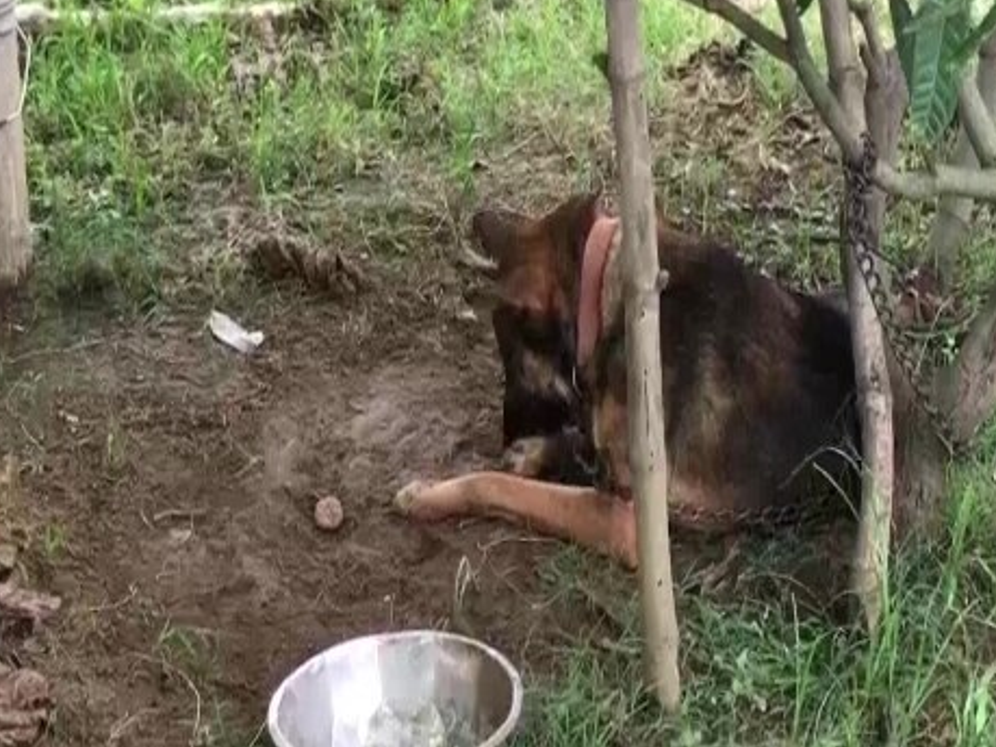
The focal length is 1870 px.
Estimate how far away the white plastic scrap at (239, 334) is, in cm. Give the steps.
Edge pixels: (206, 321), (261, 347)
Real size: about 10.7 cm
Size in pixels = sqrt((261 - 206)^2 + (347 - 321)^2) = 61 px
Distance = focal length * real size / size in pixels = 1870 * 10.7 / 61 = 328.0 cm
